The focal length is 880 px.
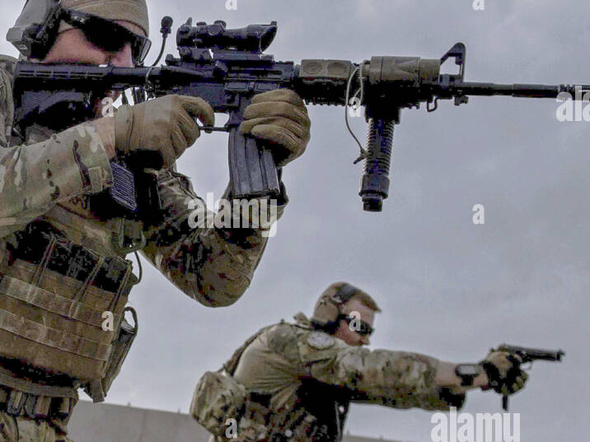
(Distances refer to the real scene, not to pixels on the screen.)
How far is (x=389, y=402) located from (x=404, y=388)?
0.17 m

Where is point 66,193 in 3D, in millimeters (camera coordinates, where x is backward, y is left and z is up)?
(-2191, 578, 71)

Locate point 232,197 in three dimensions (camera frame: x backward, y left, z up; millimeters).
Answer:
(-2755, 196, 72)

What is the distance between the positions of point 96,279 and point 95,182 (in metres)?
0.42

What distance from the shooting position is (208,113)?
2500 mm

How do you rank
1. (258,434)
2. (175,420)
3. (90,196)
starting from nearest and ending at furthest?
1. (90,196)
2. (258,434)
3. (175,420)

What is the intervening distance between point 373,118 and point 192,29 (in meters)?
0.67

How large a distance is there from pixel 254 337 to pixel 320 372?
591 millimetres

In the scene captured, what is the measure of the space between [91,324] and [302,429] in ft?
9.24

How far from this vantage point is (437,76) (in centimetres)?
286

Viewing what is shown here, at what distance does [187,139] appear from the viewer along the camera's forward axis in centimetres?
239

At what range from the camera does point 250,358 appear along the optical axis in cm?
527

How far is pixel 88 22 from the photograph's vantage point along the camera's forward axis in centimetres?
276

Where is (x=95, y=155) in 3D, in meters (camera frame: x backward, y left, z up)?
(-2.22, 0.51, 0.17)

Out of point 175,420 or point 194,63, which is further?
point 175,420

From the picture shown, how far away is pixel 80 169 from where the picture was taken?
220cm

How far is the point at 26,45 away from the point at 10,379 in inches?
43.3

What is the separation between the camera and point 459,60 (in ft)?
9.42

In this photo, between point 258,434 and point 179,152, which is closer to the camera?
point 179,152

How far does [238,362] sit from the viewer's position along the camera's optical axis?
5491 mm

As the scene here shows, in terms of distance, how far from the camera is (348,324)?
18.6 ft

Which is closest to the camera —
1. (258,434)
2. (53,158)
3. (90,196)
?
(53,158)

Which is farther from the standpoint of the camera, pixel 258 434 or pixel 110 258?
pixel 258 434
